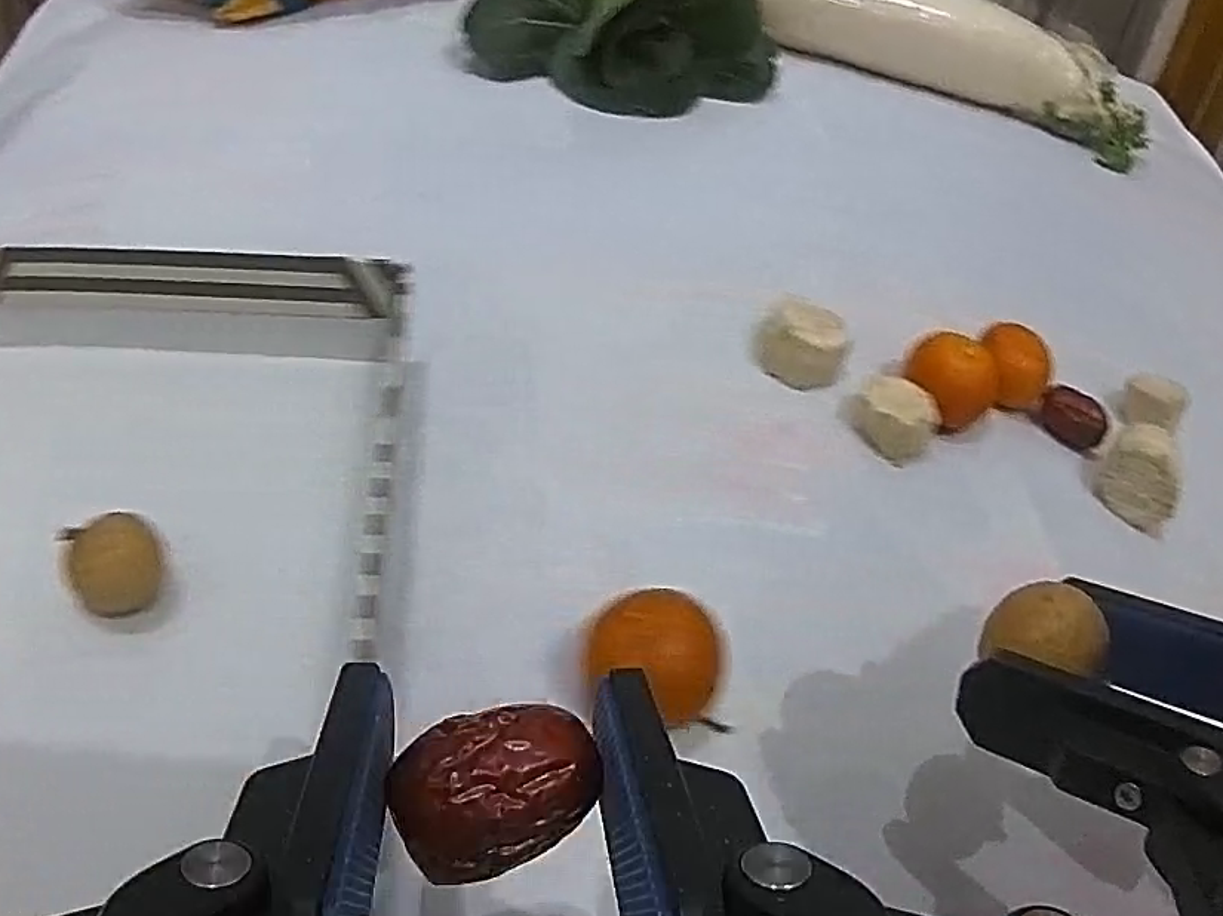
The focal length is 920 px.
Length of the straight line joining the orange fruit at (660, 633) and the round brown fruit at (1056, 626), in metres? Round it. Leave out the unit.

0.08

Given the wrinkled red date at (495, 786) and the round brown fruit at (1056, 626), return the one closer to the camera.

wrinkled red date

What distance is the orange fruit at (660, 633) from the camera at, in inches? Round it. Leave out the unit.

7

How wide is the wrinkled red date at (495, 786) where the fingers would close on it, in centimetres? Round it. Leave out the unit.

3

